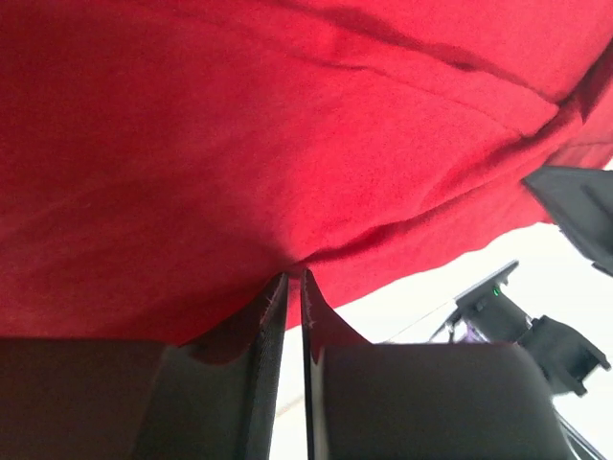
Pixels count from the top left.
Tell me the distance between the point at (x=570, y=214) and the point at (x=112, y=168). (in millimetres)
Estimated: 281mm.

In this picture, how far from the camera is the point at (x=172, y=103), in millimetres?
The camera is 80mm from the point at (x=172, y=103).

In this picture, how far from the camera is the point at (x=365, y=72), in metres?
Looks like 0.108m.

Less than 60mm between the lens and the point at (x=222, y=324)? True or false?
False

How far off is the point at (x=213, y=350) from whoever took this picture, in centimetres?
Depth: 7.3cm.

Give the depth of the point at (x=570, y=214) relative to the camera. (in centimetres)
25.4cm, roughly.

